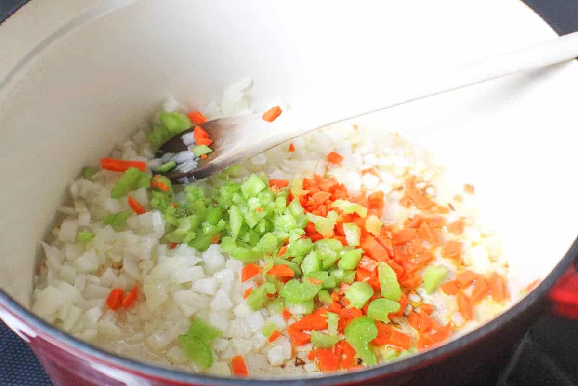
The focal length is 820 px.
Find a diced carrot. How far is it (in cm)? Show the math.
Pixel: (121, 164)
Endpoints: (100, 163), (145, 166)
Size in pixels = √((145 - 100)² + (166 - 163)²) = 45 px
True size ≈ 2.1 cm
Distance from the camera = focal length × true size / size in pixels = 820 × 2.1 / 45 = 38.3 cm
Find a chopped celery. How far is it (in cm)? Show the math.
Pixel: (362, 338)
Endpoints: (357, 318), (369, 365)
Size in pixels = √((369 - 357)² + (365 - 318)²) = 49 px
True size ≈ 1.9 cm
Distance from the camera = focal length × true size / size in pixels = 820 × 1.9 / 49 = 31.8 cm
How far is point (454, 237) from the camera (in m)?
0.37
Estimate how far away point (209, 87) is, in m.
0.40
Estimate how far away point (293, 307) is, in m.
0.34
